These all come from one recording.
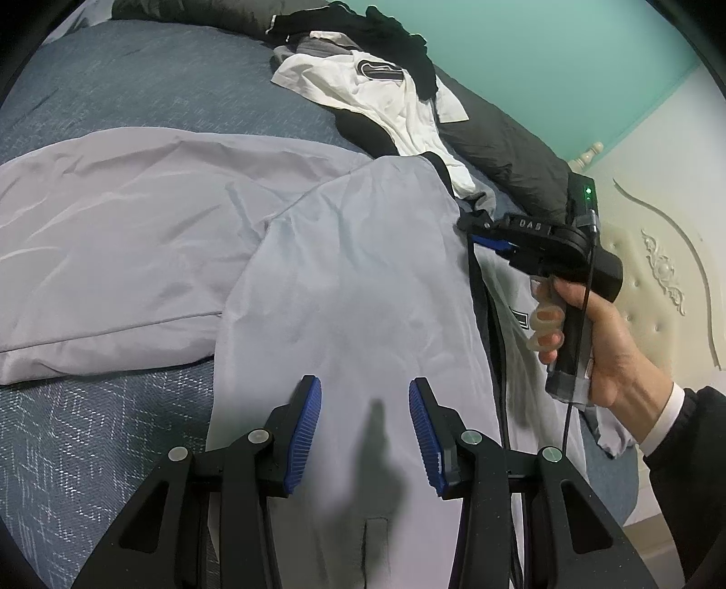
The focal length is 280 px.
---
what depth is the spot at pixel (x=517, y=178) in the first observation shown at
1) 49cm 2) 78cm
2
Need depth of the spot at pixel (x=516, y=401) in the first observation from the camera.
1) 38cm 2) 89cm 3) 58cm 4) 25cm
4
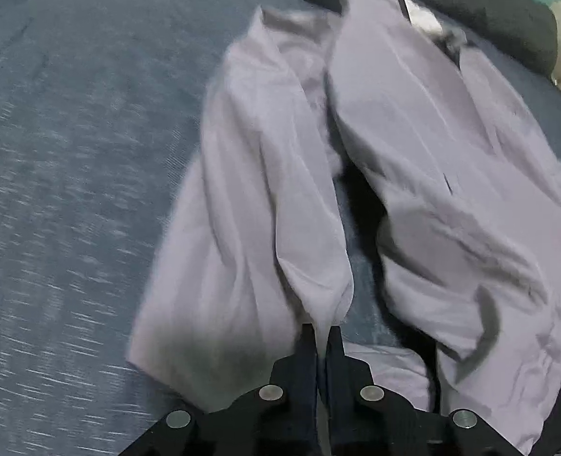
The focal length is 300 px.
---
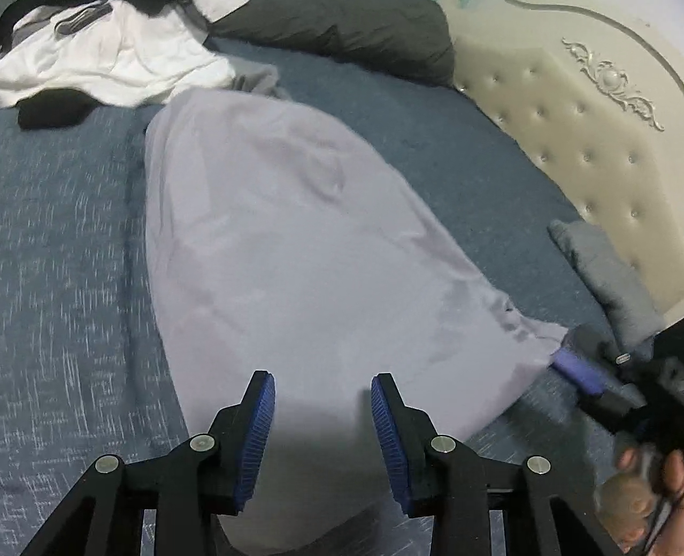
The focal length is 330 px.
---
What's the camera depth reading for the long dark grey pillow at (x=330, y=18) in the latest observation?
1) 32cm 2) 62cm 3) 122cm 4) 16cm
2
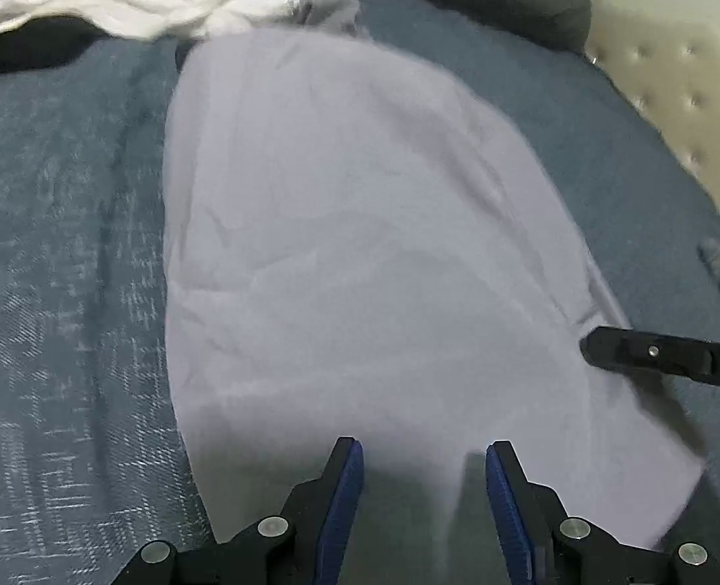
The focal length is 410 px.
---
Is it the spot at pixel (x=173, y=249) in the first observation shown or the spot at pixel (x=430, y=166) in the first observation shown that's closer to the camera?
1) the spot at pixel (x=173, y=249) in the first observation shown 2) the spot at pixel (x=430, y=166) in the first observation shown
1
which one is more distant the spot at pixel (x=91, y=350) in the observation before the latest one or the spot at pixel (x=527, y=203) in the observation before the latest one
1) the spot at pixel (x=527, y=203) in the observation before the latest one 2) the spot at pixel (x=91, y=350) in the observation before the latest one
1
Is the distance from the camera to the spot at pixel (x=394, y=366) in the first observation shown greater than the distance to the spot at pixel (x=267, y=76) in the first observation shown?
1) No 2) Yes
1
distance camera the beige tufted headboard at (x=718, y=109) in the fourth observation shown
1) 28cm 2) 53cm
2
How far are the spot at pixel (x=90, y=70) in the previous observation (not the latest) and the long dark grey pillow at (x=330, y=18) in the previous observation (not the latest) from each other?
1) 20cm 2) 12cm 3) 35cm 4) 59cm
4
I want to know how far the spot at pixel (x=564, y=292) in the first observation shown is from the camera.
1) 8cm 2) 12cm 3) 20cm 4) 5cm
3
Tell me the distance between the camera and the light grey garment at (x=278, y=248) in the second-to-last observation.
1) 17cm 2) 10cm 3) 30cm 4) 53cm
1
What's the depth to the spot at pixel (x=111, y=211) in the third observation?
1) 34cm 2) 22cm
2
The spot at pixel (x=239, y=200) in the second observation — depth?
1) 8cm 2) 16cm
2
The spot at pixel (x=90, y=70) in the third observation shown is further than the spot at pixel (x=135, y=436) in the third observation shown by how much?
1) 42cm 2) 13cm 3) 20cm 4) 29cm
2
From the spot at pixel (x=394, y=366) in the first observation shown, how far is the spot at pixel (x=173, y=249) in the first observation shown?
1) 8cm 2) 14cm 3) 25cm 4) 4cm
2
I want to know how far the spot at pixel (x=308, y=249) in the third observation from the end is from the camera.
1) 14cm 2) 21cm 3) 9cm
1
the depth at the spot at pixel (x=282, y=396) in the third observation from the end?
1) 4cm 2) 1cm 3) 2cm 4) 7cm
4
